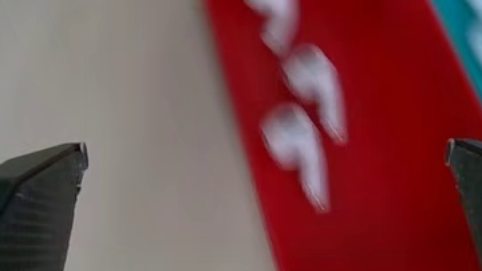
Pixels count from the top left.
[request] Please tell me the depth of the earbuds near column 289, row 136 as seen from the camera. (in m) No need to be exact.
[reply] ~0.22 metres
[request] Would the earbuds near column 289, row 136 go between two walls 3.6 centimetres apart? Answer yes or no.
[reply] Yes
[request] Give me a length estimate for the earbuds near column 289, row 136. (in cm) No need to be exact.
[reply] ~5 centimetres
